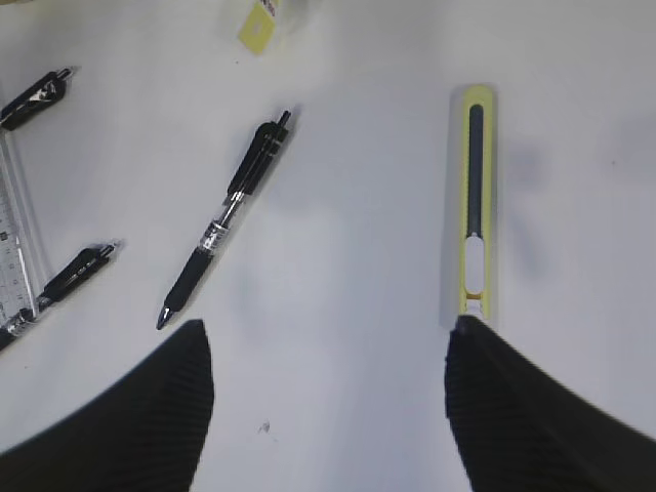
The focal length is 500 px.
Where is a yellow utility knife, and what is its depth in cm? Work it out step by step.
Location: (479, 101)
Endpoints: (461, 202), (491, 203)
Span in pixels = sqrt((491 - 461)^2 + (203 - 202)^2) = 30 px
Real span: about 1.4 cm
Distance = focal length * real span / span in pixels = 500 * 1.4 / 30 = 23.3 cm
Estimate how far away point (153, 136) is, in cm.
30.6
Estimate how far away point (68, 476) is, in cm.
6.3
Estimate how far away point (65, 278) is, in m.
0.312
